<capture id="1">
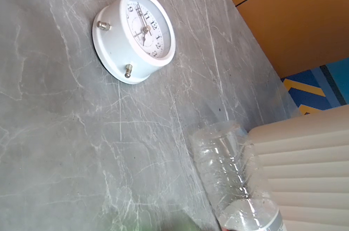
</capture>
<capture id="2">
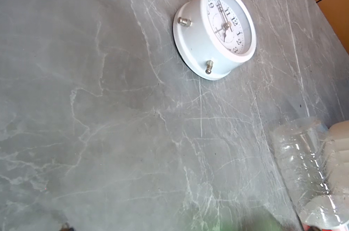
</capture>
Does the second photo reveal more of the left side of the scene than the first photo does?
yes
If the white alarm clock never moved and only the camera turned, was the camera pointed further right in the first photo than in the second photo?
yes
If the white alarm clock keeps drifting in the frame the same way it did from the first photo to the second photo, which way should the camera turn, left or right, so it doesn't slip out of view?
right
